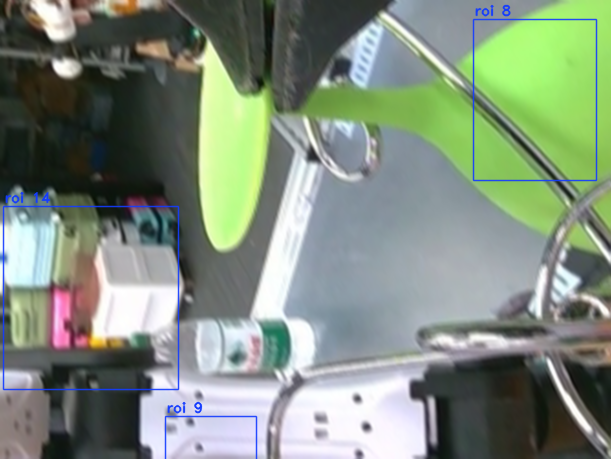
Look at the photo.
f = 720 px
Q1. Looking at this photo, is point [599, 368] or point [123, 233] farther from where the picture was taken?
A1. Point [123, 233] is farther.

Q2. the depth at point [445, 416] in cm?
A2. About 46 cm.

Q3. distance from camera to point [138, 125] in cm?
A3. Around 476 cm.

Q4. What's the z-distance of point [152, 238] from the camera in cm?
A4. Looks like 402 cm.

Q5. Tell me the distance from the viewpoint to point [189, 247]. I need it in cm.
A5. Its depth is about 386 cm.

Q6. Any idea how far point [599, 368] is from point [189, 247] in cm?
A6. Roughly 345 cm.

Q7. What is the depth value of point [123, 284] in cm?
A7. Close to 362 cm.

